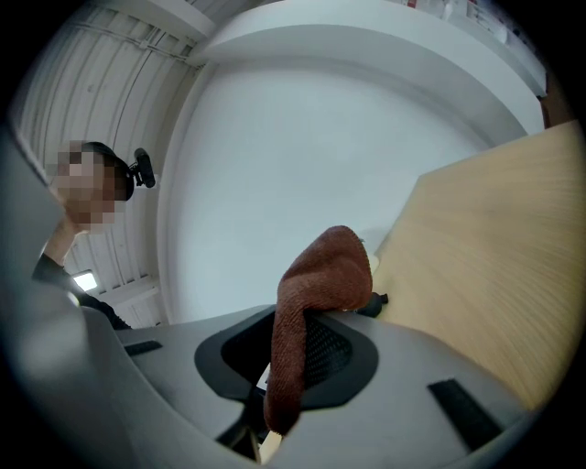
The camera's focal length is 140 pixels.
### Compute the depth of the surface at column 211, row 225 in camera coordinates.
Around 1031 millimeters.

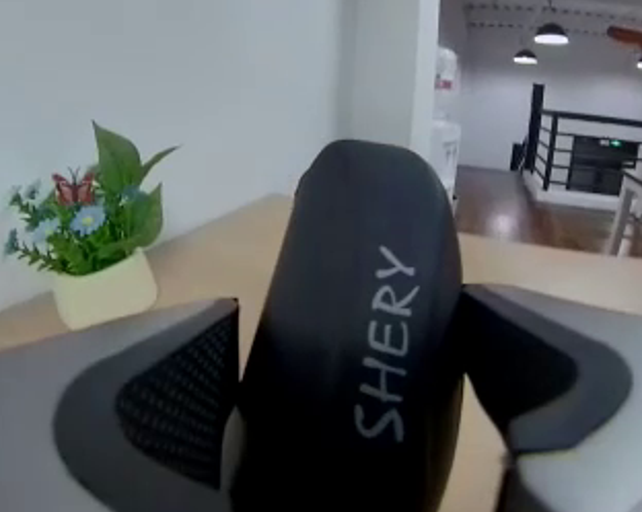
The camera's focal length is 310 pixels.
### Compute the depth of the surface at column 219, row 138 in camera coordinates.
Around 588 millimeters.

